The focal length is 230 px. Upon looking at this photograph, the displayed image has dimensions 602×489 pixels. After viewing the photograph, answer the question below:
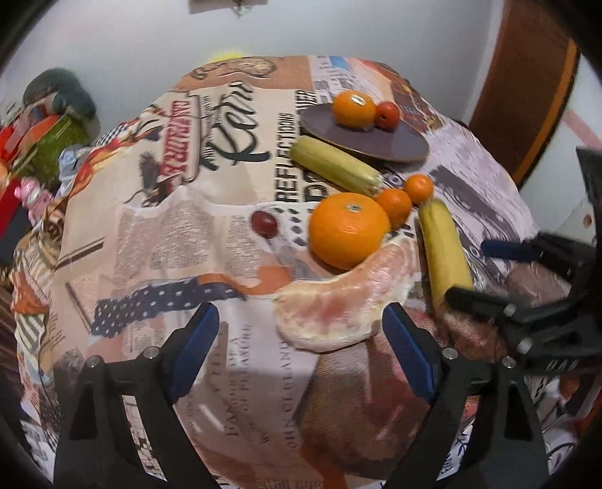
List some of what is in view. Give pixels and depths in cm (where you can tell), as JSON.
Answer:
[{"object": "wooden door", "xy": [527, 87]}, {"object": "peeled pomelo segment", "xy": [339, 305], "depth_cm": 13.3}, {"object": "dark grape", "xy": [264, 224], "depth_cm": 19.2}]

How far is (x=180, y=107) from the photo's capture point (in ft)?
1.12

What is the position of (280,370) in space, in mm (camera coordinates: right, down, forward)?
(-12, 77, 124)

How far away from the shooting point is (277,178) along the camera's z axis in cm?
24.4

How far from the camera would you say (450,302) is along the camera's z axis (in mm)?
123

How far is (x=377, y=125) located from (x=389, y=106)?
3.9 centimetres

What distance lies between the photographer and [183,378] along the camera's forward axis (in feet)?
0.21

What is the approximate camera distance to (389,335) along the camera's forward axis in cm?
9.9

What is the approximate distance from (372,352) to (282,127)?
302mm

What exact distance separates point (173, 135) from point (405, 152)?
1.066ft

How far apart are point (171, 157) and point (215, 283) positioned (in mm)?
194

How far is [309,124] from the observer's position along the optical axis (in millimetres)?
281

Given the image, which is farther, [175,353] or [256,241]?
[256,241]

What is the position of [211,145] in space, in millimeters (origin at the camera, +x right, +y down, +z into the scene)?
(-116, -125, 264)

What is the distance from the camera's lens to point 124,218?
0.687 feet

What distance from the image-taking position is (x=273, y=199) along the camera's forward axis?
22.5 centimetres

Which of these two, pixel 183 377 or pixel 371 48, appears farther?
pixel 371 48

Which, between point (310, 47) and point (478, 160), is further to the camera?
point (310, 47)
